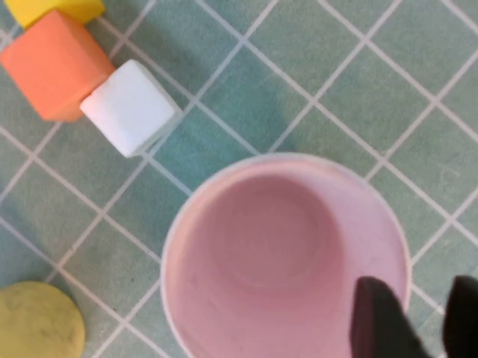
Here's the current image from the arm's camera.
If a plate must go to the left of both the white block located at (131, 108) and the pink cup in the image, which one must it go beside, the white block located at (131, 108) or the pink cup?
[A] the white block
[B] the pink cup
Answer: A
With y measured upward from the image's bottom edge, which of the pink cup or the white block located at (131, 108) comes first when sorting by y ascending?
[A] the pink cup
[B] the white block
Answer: A
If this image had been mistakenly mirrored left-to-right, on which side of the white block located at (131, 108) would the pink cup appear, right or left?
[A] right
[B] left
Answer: B
